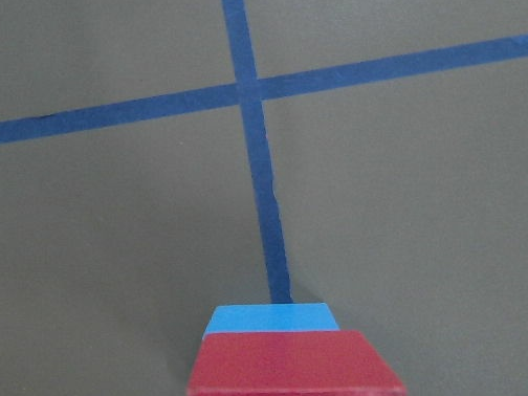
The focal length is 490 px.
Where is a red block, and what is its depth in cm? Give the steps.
Pixel: (278, 385)
Opposite edges: (189, 385), (402, 385)
Size in pixels = 402 − 189 = 213 px
Actual size ≈ 5.4 cm
Distance from the camera = focal length × actual size / size in pixels = 490 × 5.4 / 213 = 12.4 cm
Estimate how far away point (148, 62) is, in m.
0.224
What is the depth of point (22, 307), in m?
0.225
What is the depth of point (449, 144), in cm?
22.0
